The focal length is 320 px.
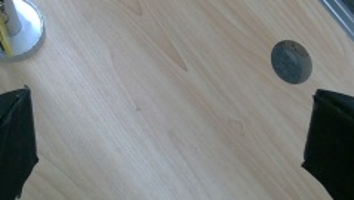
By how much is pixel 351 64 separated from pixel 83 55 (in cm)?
29.3

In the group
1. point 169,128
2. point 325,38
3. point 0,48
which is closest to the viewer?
point 0,48

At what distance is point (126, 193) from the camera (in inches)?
10.95

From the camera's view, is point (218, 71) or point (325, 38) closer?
point (218, 71)

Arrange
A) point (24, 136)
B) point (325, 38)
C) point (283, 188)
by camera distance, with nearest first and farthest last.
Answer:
point (24, 136), point (283, 188), point (325, 38)

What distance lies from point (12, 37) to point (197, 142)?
0.623 ft

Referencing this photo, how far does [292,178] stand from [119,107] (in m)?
0.18

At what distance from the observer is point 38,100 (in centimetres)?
26.8

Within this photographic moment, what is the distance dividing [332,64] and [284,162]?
125mm

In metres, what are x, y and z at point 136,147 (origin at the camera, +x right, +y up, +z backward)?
(-0.036, -0.042, -0.288)

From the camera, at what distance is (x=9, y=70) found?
0.27 meters

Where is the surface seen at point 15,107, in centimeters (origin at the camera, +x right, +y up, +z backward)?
(-4.1, -0.2, -7.8)

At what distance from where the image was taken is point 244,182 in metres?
0.31

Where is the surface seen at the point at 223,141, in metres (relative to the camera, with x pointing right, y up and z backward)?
(0.042, -0.039, -0.314)

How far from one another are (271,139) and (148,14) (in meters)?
0.17

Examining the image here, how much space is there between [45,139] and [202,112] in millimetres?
145

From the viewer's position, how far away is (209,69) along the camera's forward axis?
324mm

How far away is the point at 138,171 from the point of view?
0.935ft

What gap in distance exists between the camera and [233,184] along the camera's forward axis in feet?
1.02

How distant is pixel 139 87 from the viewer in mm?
298

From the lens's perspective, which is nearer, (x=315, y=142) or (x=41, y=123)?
(x=315, y=142)

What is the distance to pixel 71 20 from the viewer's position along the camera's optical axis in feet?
0.95
